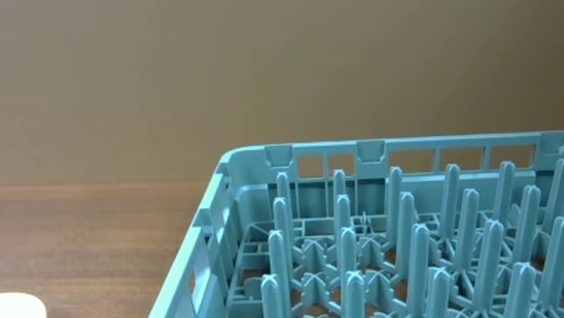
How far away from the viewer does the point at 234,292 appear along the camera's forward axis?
15.26 inches

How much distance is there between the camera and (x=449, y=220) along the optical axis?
434mm

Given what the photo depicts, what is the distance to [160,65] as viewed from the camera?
1.981 ft

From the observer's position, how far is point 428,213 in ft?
1.571

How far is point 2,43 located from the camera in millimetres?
618

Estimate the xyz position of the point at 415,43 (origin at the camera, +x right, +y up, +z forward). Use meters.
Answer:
(0.165, 0.142, 0.555)

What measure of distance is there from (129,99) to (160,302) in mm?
427

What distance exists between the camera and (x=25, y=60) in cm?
62.2

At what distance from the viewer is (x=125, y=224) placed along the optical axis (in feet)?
1.821

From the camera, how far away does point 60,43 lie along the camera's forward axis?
609 millimetres

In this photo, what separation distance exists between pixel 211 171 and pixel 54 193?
22.4cm

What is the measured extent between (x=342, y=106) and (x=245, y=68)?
0.134 meters

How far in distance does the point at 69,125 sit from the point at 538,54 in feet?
2.054

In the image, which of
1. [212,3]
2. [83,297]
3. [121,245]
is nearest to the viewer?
[83,297]

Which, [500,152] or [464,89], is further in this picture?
[464,89]

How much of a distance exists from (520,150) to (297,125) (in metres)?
0.277

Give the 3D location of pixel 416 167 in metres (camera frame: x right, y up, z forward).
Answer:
(0.145, -0.009, 0.475)

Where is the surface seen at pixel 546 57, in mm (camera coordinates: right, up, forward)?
(329, 126, 543)

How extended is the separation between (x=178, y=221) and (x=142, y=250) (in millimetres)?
65

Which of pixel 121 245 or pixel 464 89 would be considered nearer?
pixel 121 245

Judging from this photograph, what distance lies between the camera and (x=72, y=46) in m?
0.609

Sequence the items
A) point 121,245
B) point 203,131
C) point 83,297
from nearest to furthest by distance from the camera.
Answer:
1. point 83,297
2. point 121,245
3. point 203,131

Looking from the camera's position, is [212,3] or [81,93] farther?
[81,93]
